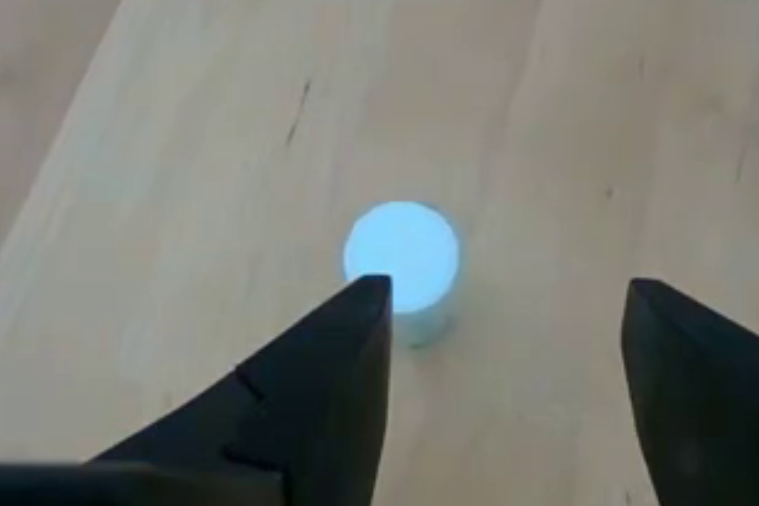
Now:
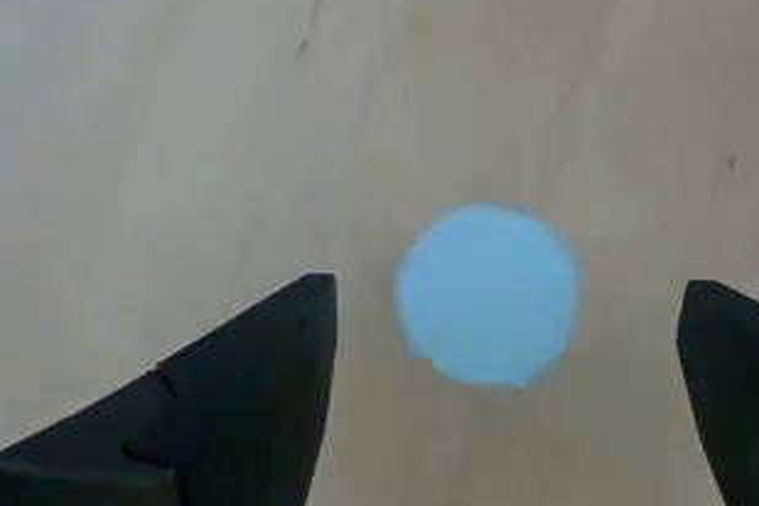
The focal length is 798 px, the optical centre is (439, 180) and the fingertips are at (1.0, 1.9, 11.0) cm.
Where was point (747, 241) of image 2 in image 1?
[627, 249]
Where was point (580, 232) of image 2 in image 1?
[501, 249]
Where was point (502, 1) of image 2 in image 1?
[434, 89]
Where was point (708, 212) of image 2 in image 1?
[595, 229]
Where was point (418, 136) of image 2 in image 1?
[377, 191]
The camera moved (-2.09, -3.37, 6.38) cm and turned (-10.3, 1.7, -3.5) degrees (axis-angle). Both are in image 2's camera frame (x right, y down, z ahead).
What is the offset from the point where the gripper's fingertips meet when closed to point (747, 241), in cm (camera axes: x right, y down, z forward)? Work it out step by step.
Same point in image 1: (627, 249)
Lens distortion: small
Corrected for the turn = (627, 249) rotated by (10.3, -1.7, 3.5) degrees = (602, 116)
Shift in x = 602 - 747 = -145 px
Pixels from centre = 602 - 439 = 163 px
Depth = (focal length * move right - pixels from centre * move ahead) / shift = (798 * (-2.09) - 163 * 6.38) / (-145) = (-1667.82 - 1039.94) / (-145) = -2707.76 / (-145) = 18.7 cm
Right of the camera = (x - centre x) * depth / focal length = (747 - 439) * 18.7 / 798 = 7.2 cm
Down from the camera = (y - centre y) * depth / focal length = (241 - 180) * 18.7 / 798 = 1.4 cm
From the fingertips = (right, down, depth) - fingertips = (7.2, 1.4, 18.7) - (1.0, 1.9, 11.0) = (6.2, -0.5, 7.7) cm
Is that point where the fingertips would close? no
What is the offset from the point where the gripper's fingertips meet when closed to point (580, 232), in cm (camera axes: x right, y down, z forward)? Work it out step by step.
Same point in image 1: (501, 249)
Lens distortion: small
Corrected for the turn = (501, 249) rotated by (10.3, -1.7, 3.5) degrees = (477, 108)
Shift in y = 108 - 232 = -124 px
Pixels from centre = 108 - 180 = -72 px
Depth = (focal length * move down - pixels from centre * move ahead) / shift = (798 * (-3.37) - (-72) * 6.38) / (-124) = (-2689.26 - (-459.36)) / (-124) = -2229.9 / (-124) = 18.0 cm
Right of the camera = (x - centre x) * depth / focal length = (580 - 439) * 18.0 / 798 = 3.2 cm
Down from the camera = (y - centre y) * depth / focal length = (232 - 180) * 18.0 / 798 = 1.2 cm
From the fingertips = (right, down, depth) - fingertips = (3.2, 1.2, 18.0) - (1.0, 1.9, 11.0) = (2.2, -0.7, 7.0) cm
Is that point where the fingertips would close? no
